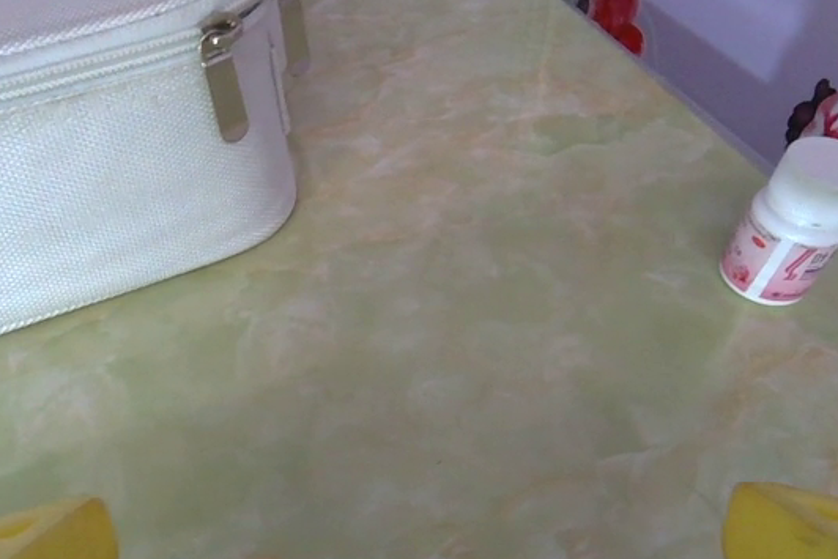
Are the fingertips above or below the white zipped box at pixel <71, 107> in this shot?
below
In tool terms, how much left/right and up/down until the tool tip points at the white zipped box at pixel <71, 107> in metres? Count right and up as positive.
(-0.091, 0.046)
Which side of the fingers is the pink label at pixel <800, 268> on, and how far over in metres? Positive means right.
0.124
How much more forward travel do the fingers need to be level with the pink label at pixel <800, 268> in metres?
0.108
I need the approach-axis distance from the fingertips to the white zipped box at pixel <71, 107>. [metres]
0.098
